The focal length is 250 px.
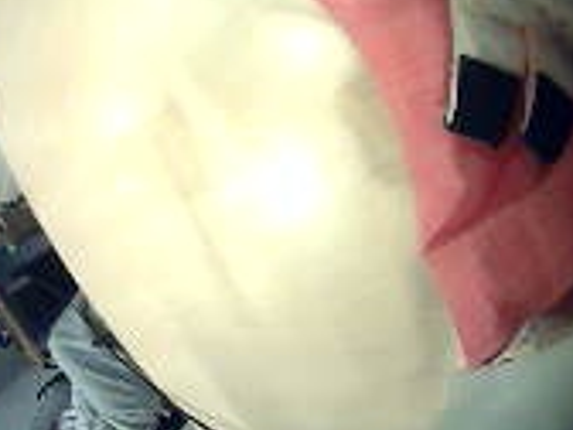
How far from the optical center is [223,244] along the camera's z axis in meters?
0.136

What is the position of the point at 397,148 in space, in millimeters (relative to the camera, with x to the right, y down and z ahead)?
(43, -24, 97)

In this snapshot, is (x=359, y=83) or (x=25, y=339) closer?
(x=359, y=83)

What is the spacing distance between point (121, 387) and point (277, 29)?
3.474 feet

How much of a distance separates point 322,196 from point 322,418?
19.0 centimetres

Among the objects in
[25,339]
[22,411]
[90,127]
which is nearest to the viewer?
[90,127]

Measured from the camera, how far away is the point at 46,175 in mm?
157

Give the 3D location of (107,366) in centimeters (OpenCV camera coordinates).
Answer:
(-55.9, 54.8, 64.5)

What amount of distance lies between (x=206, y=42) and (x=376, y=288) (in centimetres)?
13.4

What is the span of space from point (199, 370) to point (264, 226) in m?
0.175

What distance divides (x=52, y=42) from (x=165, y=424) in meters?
1.447

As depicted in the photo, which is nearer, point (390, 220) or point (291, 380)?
point (390, 220)

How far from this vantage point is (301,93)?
96 mm

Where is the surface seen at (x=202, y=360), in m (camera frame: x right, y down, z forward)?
(-0.063, 0.127, 0.197)

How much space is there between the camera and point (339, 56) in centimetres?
8.7

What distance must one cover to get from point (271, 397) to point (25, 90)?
0.339m

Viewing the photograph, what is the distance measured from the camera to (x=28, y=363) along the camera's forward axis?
1.111m

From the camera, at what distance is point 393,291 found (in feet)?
0.403

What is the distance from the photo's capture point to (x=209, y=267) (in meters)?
0.147

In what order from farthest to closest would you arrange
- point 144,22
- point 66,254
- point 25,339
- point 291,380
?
point 25,339 → point 66,254 → point 291,380 → point 144,22

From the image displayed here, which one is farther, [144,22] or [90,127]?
[90,127]

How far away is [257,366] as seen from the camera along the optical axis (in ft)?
0.581

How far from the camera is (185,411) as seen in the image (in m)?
0.270
